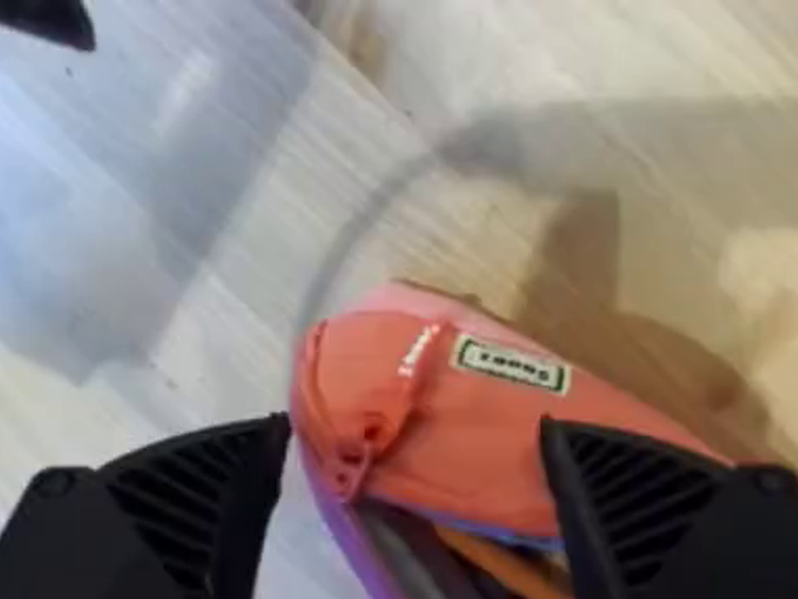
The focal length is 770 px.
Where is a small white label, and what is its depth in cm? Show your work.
Location: (484, 357)
Endpoints: (456, 349), (568, 383)
Size in pixels = √((568 - 456)² + (383 - 349)²) = 117 px
Physical size ≈ 3.6 cm
Distance = focal length × physical size / size in pixels = 770 × 3.6 / 117 = 23.7 cm
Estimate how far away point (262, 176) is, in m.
0.276
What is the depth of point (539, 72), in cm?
25.1
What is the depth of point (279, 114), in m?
0.270
